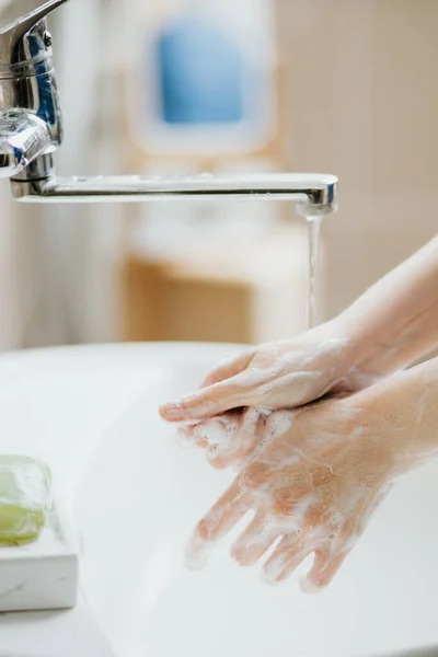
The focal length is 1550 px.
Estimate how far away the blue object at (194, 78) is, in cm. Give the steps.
Opposite edges: (196, 20), (196, 124)
Actual size ~ 16.2 cm
Size in pixels = 124 - 20 = 104 px
Depth = focal length * actual size / size in pixels = 1550 * 16.2 / 104 = 241.4 cm
